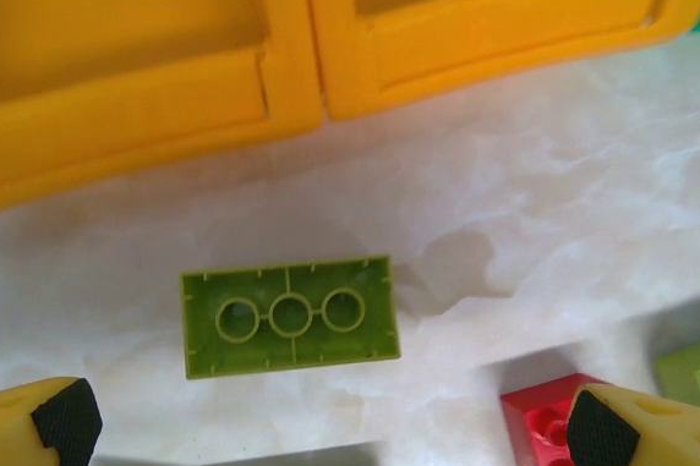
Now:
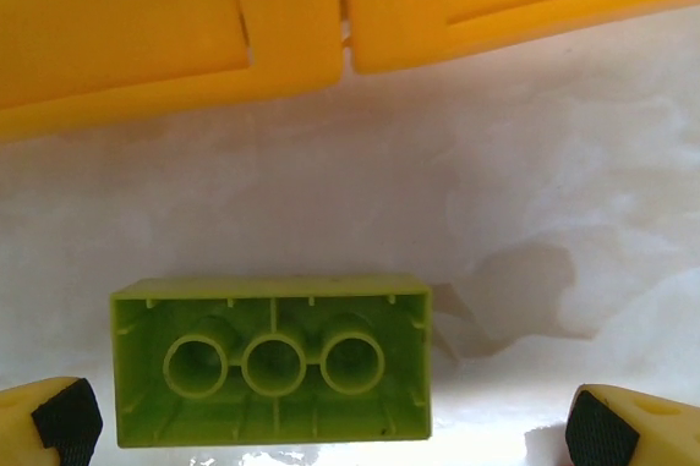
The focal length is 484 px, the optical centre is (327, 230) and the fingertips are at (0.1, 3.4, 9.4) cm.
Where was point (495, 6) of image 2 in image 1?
[407, 77]
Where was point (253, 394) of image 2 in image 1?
[277, 337]
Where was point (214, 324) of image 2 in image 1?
[248, 291]
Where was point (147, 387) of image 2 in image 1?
[204, 338]
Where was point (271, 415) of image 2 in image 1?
[290, 350]
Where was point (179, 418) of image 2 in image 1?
[227, 357]
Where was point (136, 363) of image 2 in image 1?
[196, 321]
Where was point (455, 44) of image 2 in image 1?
[389, 100]
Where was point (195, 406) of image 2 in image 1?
[237, 349]
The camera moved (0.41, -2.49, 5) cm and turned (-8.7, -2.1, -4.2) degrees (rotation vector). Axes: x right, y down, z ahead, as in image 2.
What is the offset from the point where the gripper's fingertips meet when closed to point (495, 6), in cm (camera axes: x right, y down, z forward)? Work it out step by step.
In image 1: (407, 77)
Lens distortion: small
Without the rotation = (407, 77) rotated by (8.7, 2.1, 4.2) degrees = (446, -2)
Disparity in x = 446 - 495 = -49 px
Pixels from centre = 446 - 327 = 119 px
Depth = (focal length × move right - pixels from centre × move ahead) / disparity = (484 × 0.41 - 119 × 5) / (-49) = (198.44 - 595) / (-49) = -396.56 / (-49) = 8.1 cm
Right of the camera = (x - centre x) × depth / focal length = (495 - 327) × 8.1 / 484 = 2.8 cm
Down from the camera = (y - centre y) × depth / focal length = (6 - 230) × 8.1 / 484 = -3.7 cm
Offset = (right, down, depth) - fingertips = (2.8, -3.7, 8.1) - (0.1, 3.4, 9.4) = (2.7, -7.1, -1.3) cm
If I closed now, would that point be between the fingertips? no
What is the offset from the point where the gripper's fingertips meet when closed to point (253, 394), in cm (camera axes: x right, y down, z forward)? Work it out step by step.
In image 1: (277, 337)
Lens distortion: small
Without the rotation = (277, 337) rotated by (8.7, 2.1, 4.2) degrees = (291, 259)
Disparity in y = 259 - 394 = -135 px
Pixels from centre = 259 - 230 = 29 px
Depth = (focal length × move down - pixels from centre × move ahead) / disparity = (484 × (-2.49) - 29 × 5) / (-135) = (-1205.16 - 145) / (-135) = -1350.16 / (-135) = 10.0 cm
Right of the camera = (x - centre x) × depth / focal length = (253 - 327) × 10.0 / 484 = -1.5 cm
Down from the camera = (y - centre y) × depth / focal length = (394 - 230) × 10.0 / 484 = 3.4 cm
Offset = (right, down, depth) - fingertips = (-1.5, 3.4, 10.0) - (0.1, 3.4, 9.4) = (-1.6, 0.0, 0.6) cm
If I closed now, would that point be between the fingertips? maybe
